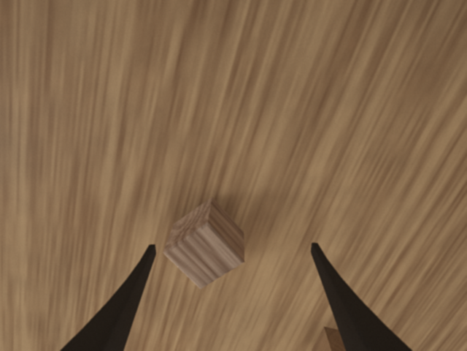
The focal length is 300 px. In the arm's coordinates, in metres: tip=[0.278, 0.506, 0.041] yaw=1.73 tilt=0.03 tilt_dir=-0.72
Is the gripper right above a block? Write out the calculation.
Block: pixel (206, 243)
Where the gripper would land: (234, 196)
Error right in the picture ≈ -0.018 m
Error up in the picture ≈ -0.014 m
Picture right, in the arm's axes = (cos(yaw), sin(yaw)) = (cos(1.73), sin(1.73)) = (-0.159, 0.987)
Picture up, in the arm's axes = (-sin(yaw), cos(yaw)) = (-0.987, -0.159)
Move = error right × picture right + error up × picture up = -0.018 × (-0.159, 0.987) + (-0.014) × (-0.987, -0.159) = (0.017, -0.016) m
Target = tip + move = (0.278, 0.506) + (0.017, -0.016) = (0.295, 0.490) m
Length of the move = √(0.017² + (-0.016)²) = 0.023 m
Lined up (within 0.02 m)? 0.023 ≥ 0.02, so no
